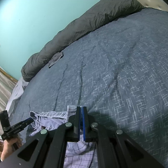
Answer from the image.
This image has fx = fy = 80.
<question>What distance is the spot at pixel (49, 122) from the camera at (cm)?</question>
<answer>I'd estimate 18.4 cm.</answer>
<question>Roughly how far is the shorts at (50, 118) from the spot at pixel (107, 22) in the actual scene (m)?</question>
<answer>About 0.762 m, straight-line.</answer>
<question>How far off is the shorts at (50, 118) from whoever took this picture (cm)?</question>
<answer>About 18.5 cm from the camera.</answer>
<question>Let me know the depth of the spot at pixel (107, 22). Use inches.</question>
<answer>Maybe 19.9 in.</answer>
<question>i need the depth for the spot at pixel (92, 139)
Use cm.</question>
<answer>Around 6.3 cm.</answer>
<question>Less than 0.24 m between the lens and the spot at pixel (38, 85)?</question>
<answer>no</answer>
